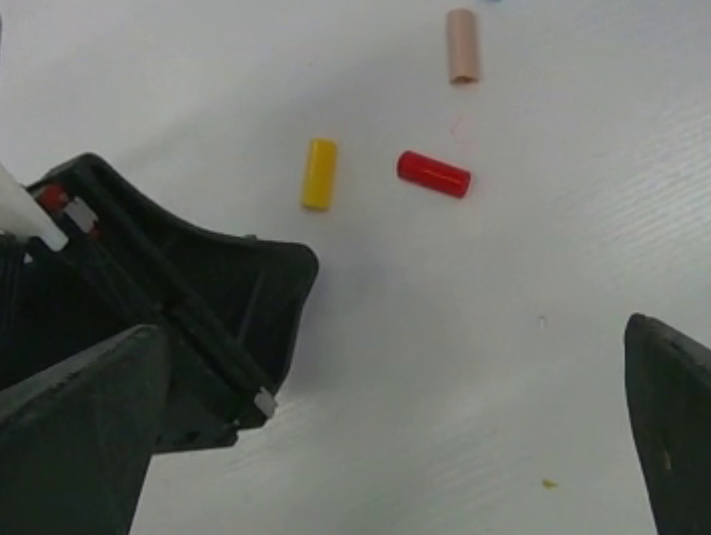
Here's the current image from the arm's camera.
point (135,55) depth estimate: 387 millimetres
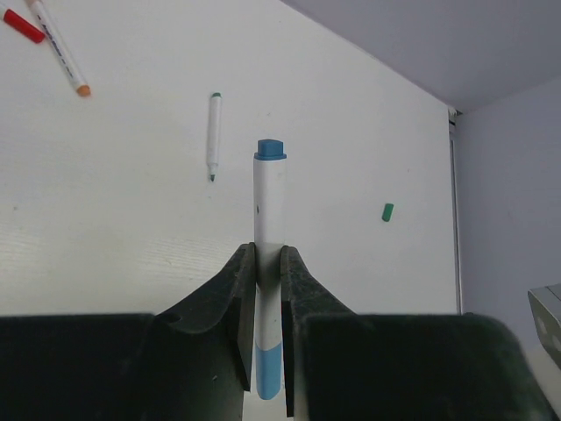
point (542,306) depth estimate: 196 millimetres
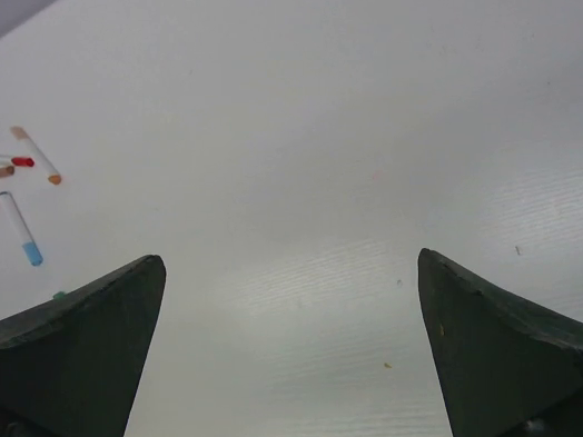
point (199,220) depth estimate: 440 millimetres
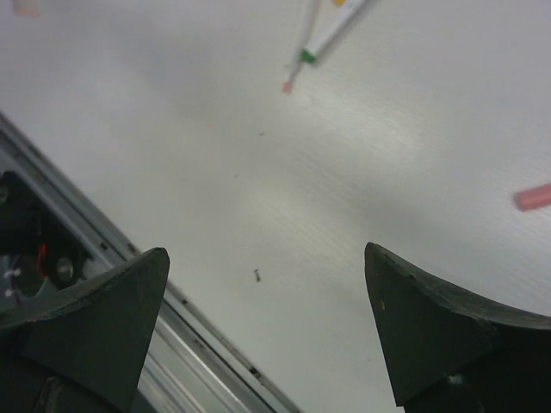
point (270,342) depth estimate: 297 millimetres
